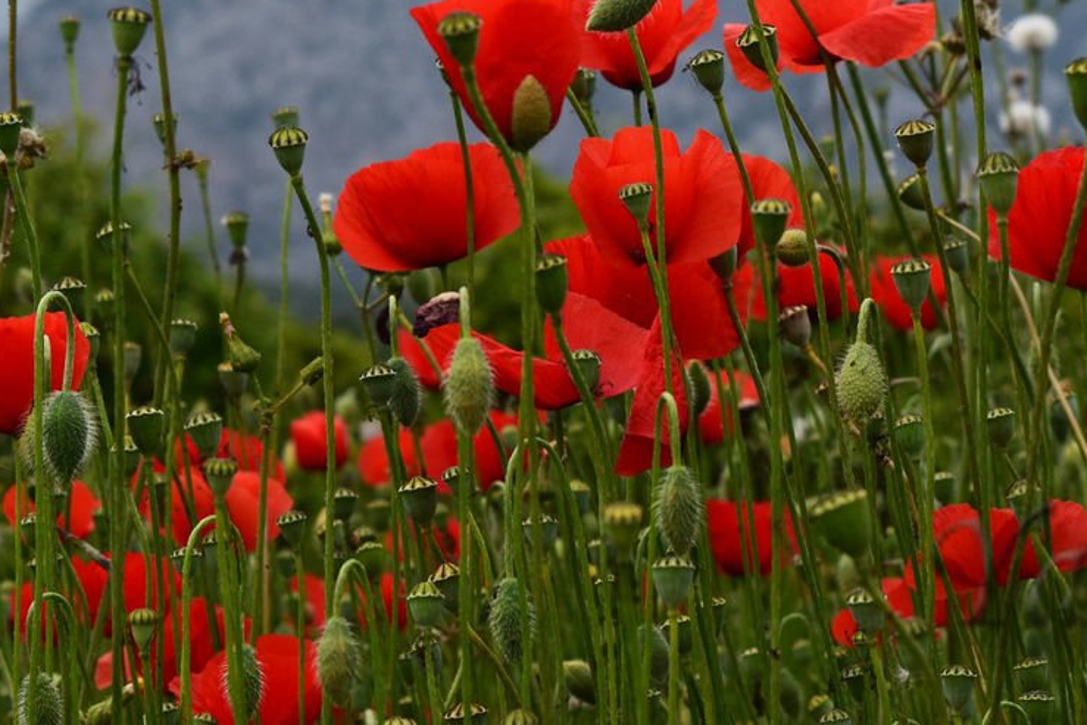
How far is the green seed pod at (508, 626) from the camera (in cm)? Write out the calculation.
Endpoints: (510, 576), (510, 666)
Physical size ≈ 2.3 cm
Apparent size = 666 − 576 = 90 px
Focal length ≈ 5490 px
Distance from the camera = focal length × physical size ÷ apparent size = 5490 × 2.3 ÷ 90 = 140.3 cm
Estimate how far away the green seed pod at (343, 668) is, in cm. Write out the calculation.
Endpoints: (341, 615), (340, 708)
Physical size ≈ 2.2 cm
Apparent size = √((341 − 340)² + (708 − 615)²) = 93 px
Distance from the camera = focal length × physical size ÷ apparent size = 5490 × 2.2 ÷ 93 = 129.9 cm
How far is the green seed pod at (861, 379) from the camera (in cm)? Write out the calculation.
Endpoints: (853, 341), (867, 426)
Physical size ≈ 2.1 cm
Apparent size = √((867 − 853)² + (426 − 341)²) = 86 px
Distance from the camera = focal length × physical size ÷ apparent size = 5490 × 2.1 ÷ 86 = 134.1 cm
